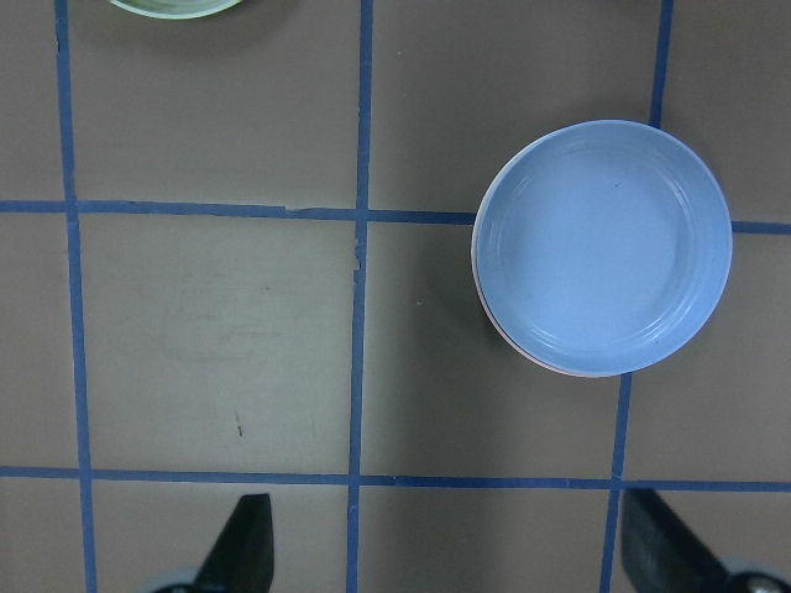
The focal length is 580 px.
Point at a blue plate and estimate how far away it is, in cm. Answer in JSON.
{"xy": [602, 240], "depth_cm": 50.0}
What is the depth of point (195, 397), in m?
0.527
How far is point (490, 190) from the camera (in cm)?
47.5
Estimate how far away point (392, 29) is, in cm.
46.8
